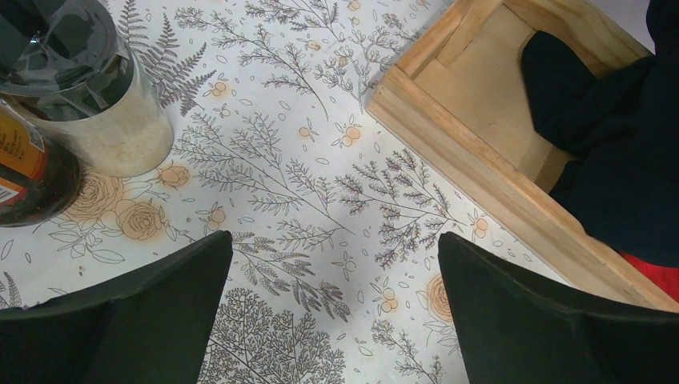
Relative to where the hand is now, is the dark garment seen at column 607, row 118 left or right? Tell me briefly. Hmm, right.
How far in front of the tool tip does the dark garment seen at column 607, row 118 sit along the approach axis, ignoring sideways offset in m? Tell me briefly. 0.160 m.
